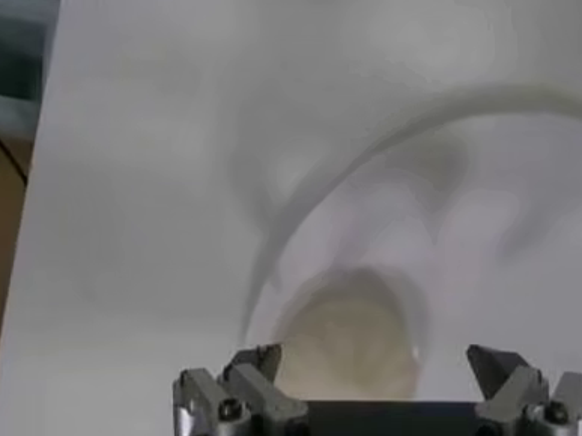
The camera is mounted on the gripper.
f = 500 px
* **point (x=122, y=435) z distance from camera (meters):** 0.297
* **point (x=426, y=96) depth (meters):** 0.297
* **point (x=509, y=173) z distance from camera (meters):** 0.278
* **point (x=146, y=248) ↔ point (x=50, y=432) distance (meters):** 0.119
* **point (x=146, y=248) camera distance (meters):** 0.302
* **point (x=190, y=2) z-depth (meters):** 0.308
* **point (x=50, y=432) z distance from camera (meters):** 0.300
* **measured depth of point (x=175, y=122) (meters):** 0.305
